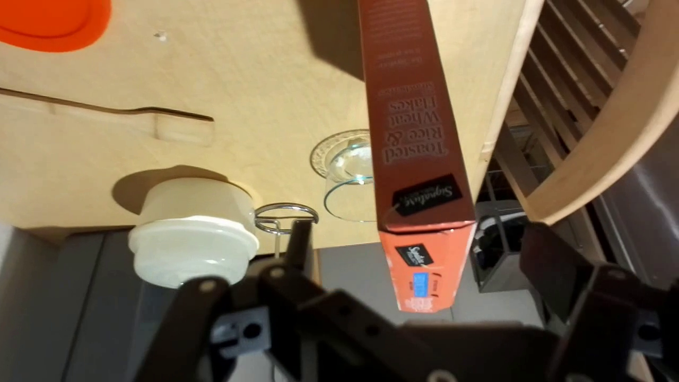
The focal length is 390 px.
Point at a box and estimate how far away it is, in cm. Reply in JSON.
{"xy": [423, 195], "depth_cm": 19.8}
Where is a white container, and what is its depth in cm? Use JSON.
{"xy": [192, 242], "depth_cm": 58.9}
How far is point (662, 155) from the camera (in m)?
1.634
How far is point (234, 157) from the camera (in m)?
0.597
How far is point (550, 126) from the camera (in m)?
0.613
